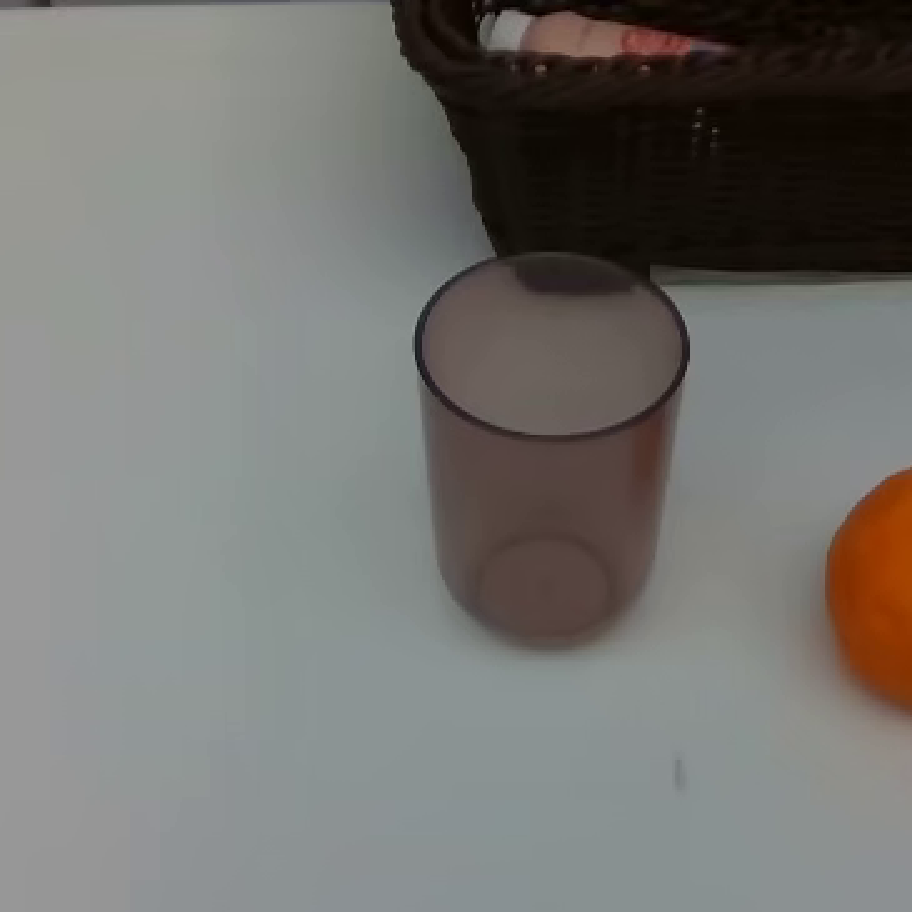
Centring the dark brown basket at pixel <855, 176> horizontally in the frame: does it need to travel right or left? left
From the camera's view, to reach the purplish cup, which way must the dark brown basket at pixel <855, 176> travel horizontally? left
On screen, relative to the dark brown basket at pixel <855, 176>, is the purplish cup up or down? down
